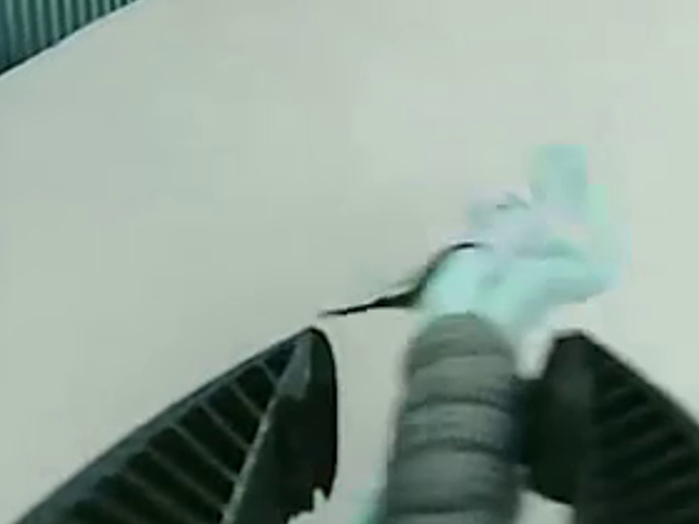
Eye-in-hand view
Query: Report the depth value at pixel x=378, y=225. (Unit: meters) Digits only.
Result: 0.380
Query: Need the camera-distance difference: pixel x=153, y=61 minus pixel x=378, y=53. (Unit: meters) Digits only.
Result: 0.060
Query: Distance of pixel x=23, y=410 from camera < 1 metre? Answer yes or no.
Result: Yes.
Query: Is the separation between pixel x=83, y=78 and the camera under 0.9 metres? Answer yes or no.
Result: Yes.
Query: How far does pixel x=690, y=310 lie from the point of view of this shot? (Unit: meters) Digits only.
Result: 0.325
